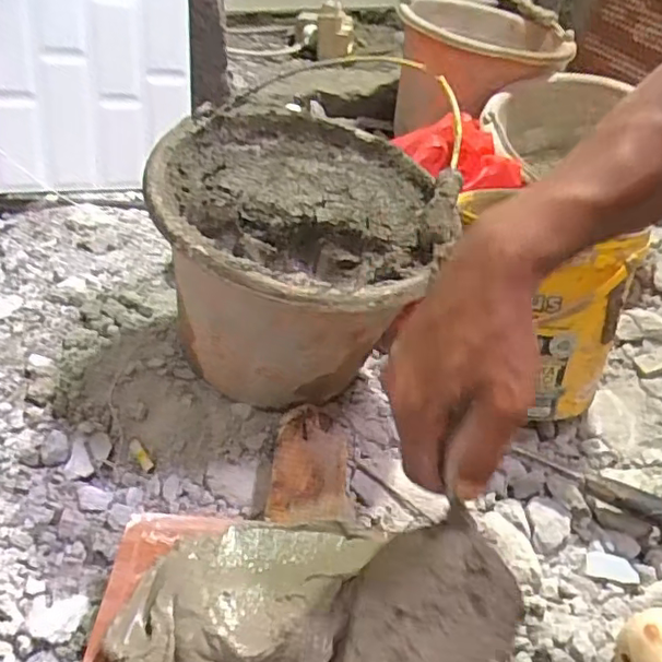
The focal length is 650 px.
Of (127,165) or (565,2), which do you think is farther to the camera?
(565,2)

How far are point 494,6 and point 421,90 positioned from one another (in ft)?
0.755

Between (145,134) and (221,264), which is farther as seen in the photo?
(145,134)

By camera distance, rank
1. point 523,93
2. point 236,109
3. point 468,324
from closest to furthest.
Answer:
point 468,324 → point 236,109 → point 523,93

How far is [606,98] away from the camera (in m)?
0.933

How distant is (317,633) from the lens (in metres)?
0.382

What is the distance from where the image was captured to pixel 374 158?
25.86 inches

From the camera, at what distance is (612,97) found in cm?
93.0

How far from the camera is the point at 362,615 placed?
0.382 meters

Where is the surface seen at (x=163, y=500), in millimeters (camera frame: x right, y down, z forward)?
(-141, 143, 548)

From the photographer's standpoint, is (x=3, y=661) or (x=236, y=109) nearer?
(x=3, y=661)

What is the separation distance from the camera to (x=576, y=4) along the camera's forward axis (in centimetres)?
122.4

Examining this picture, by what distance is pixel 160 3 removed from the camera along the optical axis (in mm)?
873

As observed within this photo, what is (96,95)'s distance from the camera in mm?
861

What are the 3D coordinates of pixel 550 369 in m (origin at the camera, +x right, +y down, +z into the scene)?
(0.206, 0.037, 0.614)

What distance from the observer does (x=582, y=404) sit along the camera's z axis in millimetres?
640

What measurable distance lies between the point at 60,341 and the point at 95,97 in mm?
373

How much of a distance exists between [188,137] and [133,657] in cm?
41.4

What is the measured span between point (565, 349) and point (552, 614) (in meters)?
0.229

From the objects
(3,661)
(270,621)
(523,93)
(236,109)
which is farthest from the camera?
(523,93)

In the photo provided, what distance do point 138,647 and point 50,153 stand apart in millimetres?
673

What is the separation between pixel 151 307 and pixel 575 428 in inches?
18.41

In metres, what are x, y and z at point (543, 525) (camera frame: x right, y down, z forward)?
(0.190, 0.174, 0.582)
